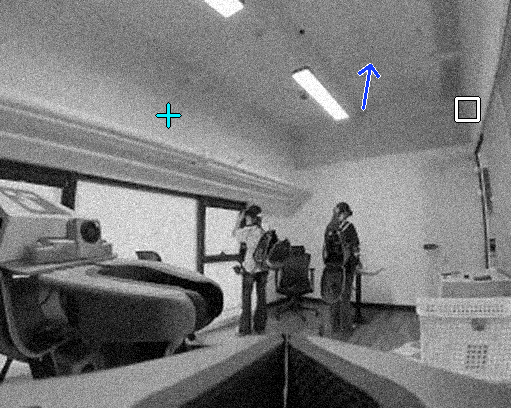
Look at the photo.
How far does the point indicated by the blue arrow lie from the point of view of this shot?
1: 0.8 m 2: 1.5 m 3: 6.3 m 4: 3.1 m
4
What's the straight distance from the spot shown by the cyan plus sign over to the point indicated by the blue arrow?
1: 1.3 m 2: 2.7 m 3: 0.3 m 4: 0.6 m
2
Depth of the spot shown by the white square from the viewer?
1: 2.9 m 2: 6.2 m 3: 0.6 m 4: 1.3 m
1
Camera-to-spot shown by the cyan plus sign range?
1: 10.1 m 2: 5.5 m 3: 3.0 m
3
